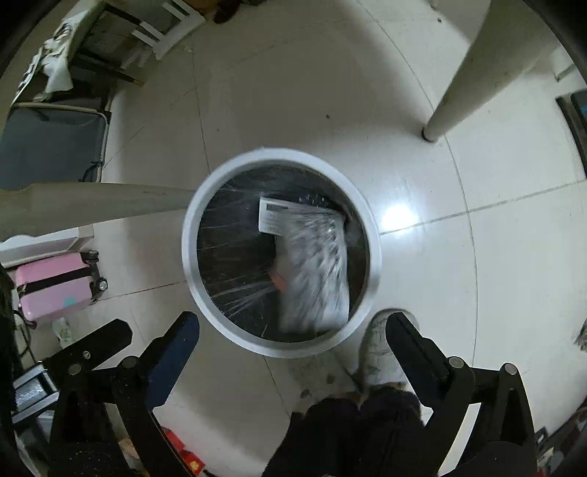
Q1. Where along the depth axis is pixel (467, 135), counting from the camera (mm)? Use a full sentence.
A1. In camera coordinates, pixel (467, 135) has a depth of 322 millimetres.

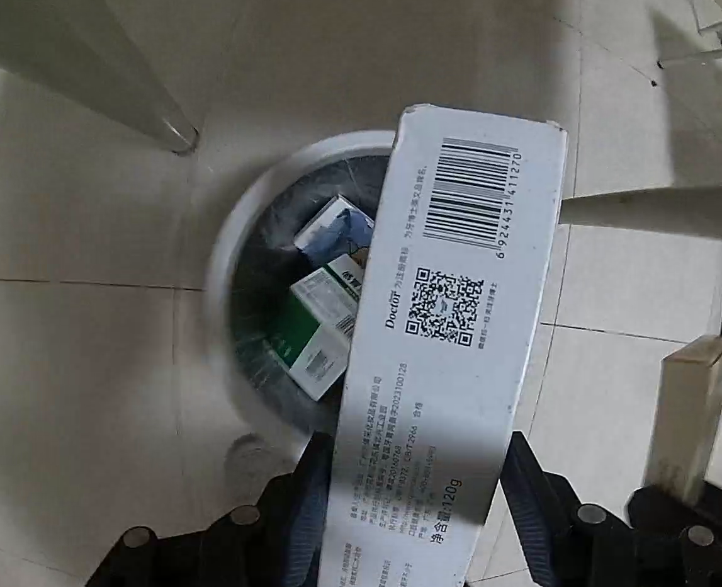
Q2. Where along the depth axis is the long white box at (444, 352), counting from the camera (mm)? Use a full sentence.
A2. In camera coordinates, the long white box at (444, 352) has a depth of 94 millimetres.

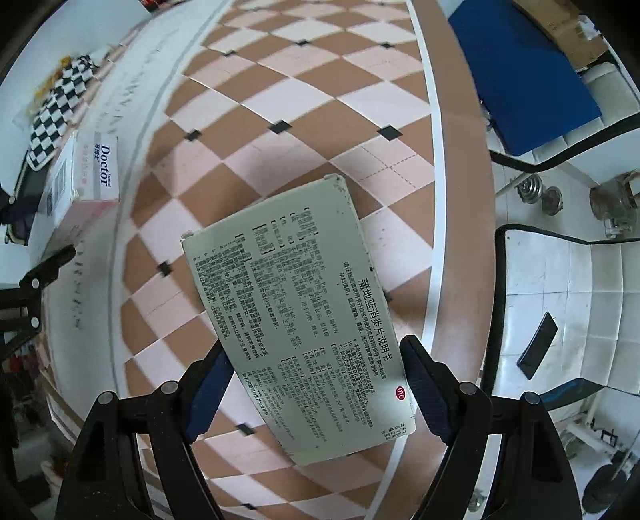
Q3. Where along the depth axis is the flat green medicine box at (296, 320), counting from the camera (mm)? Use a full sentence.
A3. In camera coordinates, the flat green medicine box at (296, 320) has a depth of 94 millimetres.

